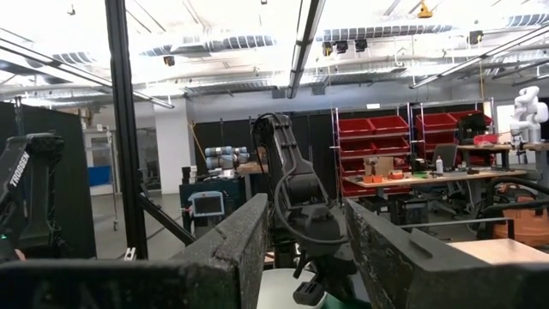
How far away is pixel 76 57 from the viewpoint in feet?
11.167

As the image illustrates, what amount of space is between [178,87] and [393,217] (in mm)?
3745

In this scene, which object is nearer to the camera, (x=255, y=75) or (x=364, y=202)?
(x=364, y=202)

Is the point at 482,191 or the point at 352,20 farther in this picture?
the point at 352,20

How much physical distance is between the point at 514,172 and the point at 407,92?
2293 mm

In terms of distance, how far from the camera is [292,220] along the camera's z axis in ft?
1.538

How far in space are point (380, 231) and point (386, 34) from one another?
400.5 centimetres

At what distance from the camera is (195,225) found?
2549mm

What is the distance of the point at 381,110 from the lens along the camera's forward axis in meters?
3.829

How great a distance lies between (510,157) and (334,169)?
2053mm

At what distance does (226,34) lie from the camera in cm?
345.8

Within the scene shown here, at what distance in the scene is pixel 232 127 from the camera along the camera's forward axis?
12.464ft

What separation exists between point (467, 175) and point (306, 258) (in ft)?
9.661

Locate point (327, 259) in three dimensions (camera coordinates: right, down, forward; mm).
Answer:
(83, 167, 445)

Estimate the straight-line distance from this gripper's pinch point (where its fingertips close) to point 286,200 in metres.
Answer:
0.389

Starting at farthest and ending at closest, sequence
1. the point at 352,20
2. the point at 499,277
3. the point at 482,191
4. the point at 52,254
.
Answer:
the point at 352,20 → the point at 482,191 → the point at 52,254 → the point at 499,277

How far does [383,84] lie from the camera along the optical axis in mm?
4728

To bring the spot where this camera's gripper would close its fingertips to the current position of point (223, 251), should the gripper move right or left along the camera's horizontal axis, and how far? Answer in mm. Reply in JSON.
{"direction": "left", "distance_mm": 22}

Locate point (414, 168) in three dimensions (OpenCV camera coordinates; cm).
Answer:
(159.4, 15.4, 317.2)

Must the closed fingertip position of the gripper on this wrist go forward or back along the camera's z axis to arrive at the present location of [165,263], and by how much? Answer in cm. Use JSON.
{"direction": "back", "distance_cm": 7.3}

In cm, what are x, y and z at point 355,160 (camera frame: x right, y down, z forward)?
(104.4, 7.5, 362.6)

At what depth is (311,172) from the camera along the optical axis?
1.706 ft

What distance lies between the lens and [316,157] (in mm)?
3683

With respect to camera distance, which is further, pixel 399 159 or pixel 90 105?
pixel 90 105

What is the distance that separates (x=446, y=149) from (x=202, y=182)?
285.5 centimetres

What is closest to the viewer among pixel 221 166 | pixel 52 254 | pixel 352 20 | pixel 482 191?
pixel 52 254

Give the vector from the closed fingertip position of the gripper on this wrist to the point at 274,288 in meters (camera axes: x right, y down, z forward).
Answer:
(-0.011, 0.266, 0.481)
